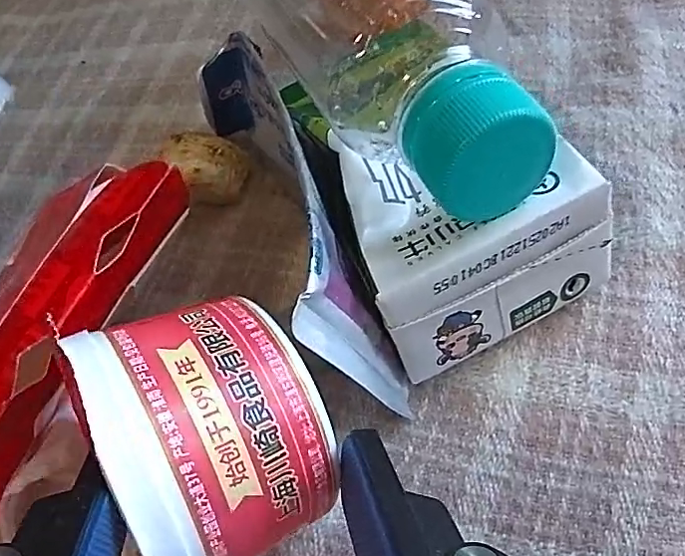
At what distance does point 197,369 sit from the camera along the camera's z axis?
0.367ft

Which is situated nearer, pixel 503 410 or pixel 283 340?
pixel 283 340

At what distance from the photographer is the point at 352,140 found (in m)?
0.152

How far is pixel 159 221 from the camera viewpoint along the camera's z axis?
0.553 ft

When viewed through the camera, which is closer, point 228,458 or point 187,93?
point 228,458

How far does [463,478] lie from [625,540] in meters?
0.047

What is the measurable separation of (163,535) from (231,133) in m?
0.168

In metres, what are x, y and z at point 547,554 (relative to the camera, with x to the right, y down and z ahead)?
(0.053, 0.067, 0.135)

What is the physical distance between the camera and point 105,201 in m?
0.161

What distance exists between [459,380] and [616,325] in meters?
0.048

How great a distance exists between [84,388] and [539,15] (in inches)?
9.34

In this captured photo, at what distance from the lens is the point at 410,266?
13.8 cm

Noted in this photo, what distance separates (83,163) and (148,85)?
5.4 centimetres

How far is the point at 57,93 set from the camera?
32.1 cm

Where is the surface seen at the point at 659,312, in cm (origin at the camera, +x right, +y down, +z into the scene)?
(9.1, 0.9, 15.8)

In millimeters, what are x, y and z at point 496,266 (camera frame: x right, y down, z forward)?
(36, -3, 140)

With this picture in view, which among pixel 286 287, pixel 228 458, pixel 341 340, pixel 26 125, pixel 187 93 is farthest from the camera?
pixel 26 125

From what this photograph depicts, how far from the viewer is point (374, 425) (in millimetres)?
168

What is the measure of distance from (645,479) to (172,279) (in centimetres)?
17.6

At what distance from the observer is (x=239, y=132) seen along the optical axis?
9.10 inches

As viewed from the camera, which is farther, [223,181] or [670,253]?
[223,181]

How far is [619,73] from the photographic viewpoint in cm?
20.8

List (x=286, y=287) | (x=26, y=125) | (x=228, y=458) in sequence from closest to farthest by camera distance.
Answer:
(x=228, y=458)
(x=286, y=287)
(x=26, y=125)
